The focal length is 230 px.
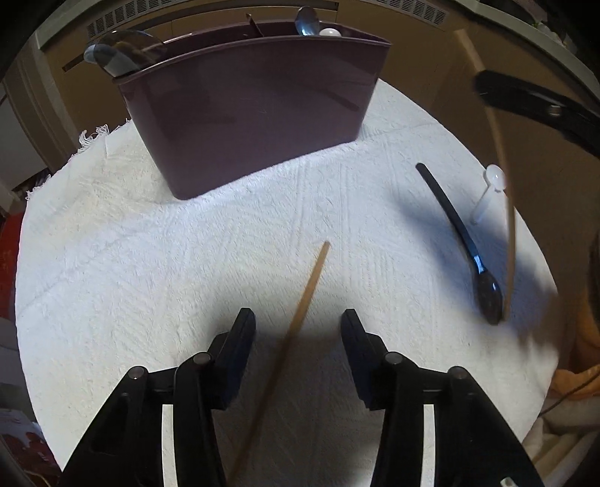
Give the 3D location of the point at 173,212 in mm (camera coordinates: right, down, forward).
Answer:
(-90, -30, 148)

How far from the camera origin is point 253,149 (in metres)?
0.15

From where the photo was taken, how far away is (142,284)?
4.91 inches

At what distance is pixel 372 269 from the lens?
0.14 meters

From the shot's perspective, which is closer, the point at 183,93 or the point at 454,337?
the point at 183,93

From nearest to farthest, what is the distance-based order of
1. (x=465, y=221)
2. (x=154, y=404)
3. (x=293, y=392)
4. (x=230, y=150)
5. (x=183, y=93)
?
(x=154, y=404) → (x=183, y=93) → (x=293, y=392) → (x=230, y=150) → (x=465, y=221)

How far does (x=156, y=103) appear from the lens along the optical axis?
3.11 inches

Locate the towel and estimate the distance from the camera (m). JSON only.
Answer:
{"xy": [150, 263], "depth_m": 0.131}

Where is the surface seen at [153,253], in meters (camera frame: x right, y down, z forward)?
(-0.098, -0.001, 0.134)

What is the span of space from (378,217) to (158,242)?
6.24 inches

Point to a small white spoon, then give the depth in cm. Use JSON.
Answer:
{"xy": [488, 191], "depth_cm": 20.1}

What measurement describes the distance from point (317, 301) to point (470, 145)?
74.4 centimetres

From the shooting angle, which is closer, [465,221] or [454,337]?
[454,337]

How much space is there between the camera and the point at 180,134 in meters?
0.10

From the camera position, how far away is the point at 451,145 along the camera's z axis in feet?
0.74

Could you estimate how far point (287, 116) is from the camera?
0.443 ft

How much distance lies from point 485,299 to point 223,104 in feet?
0.77

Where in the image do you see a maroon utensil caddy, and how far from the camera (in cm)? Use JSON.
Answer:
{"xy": [254, 112], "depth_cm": 11.9}

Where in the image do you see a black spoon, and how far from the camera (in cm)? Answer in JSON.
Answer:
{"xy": [488, 294], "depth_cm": 14.5}

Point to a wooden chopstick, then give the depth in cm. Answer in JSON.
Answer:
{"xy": [304, 299], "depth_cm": 13.3}

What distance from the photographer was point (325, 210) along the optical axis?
16.0cm

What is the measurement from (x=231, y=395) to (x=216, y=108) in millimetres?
138
